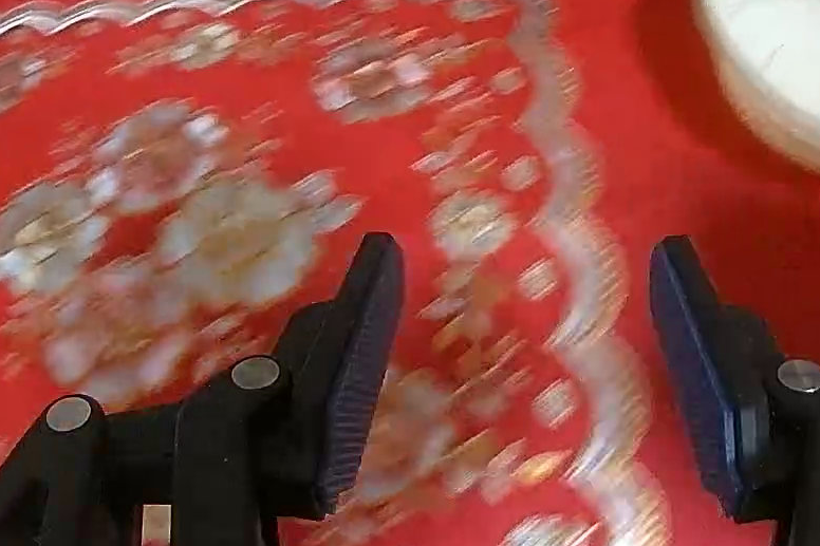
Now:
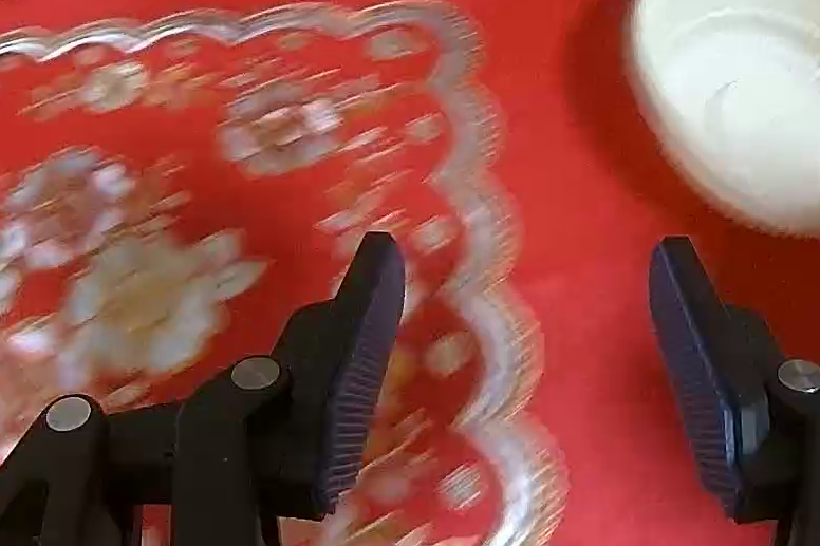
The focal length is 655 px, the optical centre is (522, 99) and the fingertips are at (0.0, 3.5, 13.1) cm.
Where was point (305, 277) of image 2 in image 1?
[400, 214]
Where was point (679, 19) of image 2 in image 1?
out of view
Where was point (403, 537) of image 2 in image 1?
[498, 453]
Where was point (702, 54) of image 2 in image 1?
[762, 14]
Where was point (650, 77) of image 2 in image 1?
[721, 26]
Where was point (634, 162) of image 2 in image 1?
[704, 109]
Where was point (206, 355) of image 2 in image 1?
[298, 290]
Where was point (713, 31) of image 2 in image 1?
out of view
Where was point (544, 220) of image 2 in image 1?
[624, 159]
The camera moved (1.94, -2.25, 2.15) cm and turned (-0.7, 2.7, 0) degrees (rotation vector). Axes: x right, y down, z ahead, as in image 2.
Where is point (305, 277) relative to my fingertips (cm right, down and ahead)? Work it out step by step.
Same point in image 1: (400, 214)
Lens distortion: too large to triangulate
Depth by eye ~ 20.8 cm
Right of the camera ~ -7.4 cm
Down from the camera ~ 6.1 cm
Offset = (right, down, depth) - fingertips = (-7.4, 6.1, 20.8) - (0.0, 3.5, 13.1) = (-7.4, 2.6, 7.7) cm
If I closed now, would that point be between the fingertips? no
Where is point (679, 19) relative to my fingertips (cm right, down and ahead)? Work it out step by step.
Same point in image 1: out of view, so can't triangulate
Depth by eye ~ 26.5 cm
Right of the camera ~ 6.5 cm
Down from the camera ~ -3.3 cm
Offset = (right, down, depth) - fingertips = (6.5, -3.3, 26.5) - (0.0, 3.5, 13.1) = (6.5, -6.8, 13.4) cm
If I closed now, would that point be between the fingertips? no
